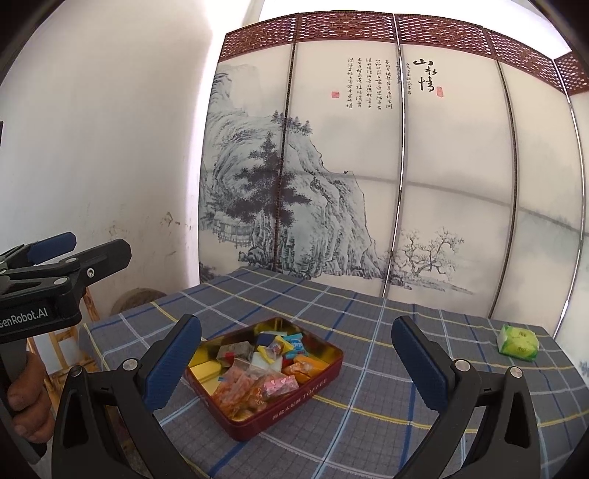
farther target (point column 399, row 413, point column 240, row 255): point column 240, row 255
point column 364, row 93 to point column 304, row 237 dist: 0.671 m
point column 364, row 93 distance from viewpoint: 0.736 m
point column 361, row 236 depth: 0.860 m
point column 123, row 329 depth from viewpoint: 0.380 m
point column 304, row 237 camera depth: 0.949 m
